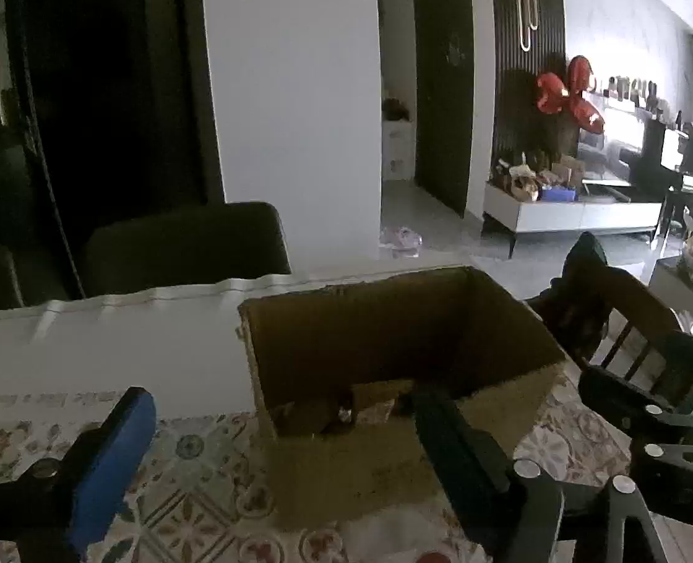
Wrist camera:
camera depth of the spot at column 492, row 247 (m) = 2.44
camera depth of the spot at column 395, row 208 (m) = 3.04
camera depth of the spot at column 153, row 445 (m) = 0.34
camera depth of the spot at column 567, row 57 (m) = 2.07
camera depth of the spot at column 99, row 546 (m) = 0.23
